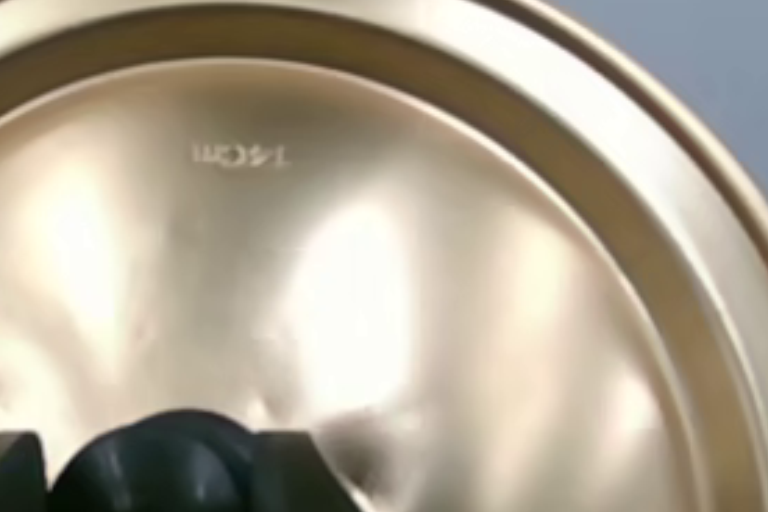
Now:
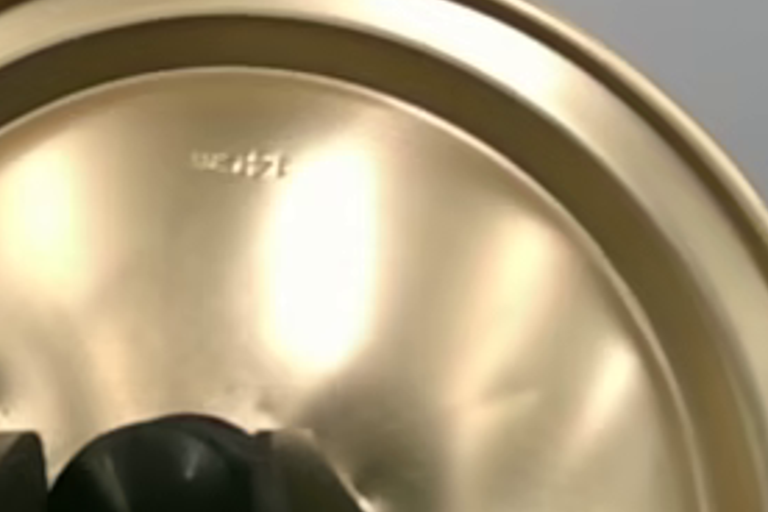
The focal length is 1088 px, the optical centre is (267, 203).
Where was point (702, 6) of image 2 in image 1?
out of view
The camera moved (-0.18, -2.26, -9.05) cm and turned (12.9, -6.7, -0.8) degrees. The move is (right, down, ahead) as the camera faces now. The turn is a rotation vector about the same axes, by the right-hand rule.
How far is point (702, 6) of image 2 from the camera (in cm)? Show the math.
In image 1: out of view, so can't triangulate
Estimated depth ≈ 39.6 cm
